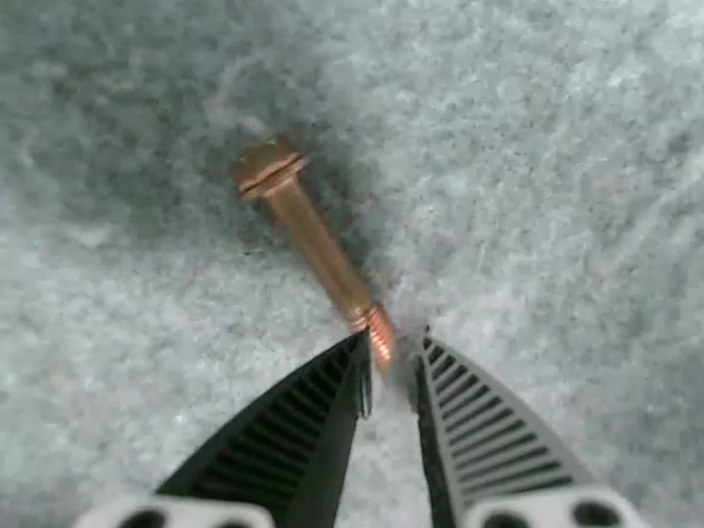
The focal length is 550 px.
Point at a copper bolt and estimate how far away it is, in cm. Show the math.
Location: (306, 231)
Opposite edges: (249, 148), (394, 327)
Size in the image = sqrt((394 - 249)**2 + (327 - 148)**2) = 230 px
Physical size ~ 5.6 cm
Depth = focal length * physical size / size in the image = 550 * 5.6 / 230 = 13.4 cm
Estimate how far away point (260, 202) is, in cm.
13.3
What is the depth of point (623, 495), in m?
0.157
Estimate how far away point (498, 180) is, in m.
0.137
